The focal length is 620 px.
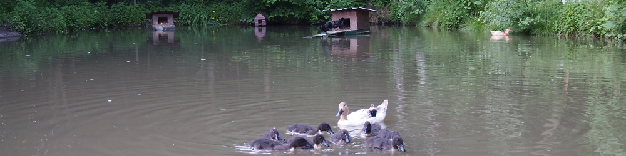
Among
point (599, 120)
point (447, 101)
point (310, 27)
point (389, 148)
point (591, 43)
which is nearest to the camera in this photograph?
point (389, 148)

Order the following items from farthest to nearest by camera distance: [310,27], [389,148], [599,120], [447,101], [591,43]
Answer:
[310,27] → [591,43] → [447,101] → [599,120] → [389,148]

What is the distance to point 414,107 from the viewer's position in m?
8.48

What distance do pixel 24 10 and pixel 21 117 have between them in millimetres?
21761

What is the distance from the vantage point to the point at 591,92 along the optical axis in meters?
9.49

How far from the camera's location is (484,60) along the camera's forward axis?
14539 mm

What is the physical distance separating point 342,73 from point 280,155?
6.16 meters

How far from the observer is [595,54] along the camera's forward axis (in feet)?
50.8

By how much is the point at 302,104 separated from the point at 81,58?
9086 mm

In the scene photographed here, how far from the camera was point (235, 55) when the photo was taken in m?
16.8

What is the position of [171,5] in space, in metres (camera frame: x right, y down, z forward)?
(-10.36, -5.35, 45.66)

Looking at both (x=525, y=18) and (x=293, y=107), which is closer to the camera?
(x=293, y=107)

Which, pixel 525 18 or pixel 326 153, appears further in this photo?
pixel 525 18

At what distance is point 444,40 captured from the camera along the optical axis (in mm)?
22688

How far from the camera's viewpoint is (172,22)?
4044 cm

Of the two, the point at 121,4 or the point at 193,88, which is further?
the point at 121,4

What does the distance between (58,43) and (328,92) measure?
15584 millimetres

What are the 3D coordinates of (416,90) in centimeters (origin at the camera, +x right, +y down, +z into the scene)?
(164, 19, 986)

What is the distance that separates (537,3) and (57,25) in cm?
2260

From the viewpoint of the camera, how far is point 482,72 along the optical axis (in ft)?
39.4

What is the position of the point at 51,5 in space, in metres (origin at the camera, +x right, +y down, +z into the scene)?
(-15.58, -4.34, 37.00)

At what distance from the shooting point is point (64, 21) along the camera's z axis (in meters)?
32.3

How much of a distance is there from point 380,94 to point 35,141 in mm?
4959
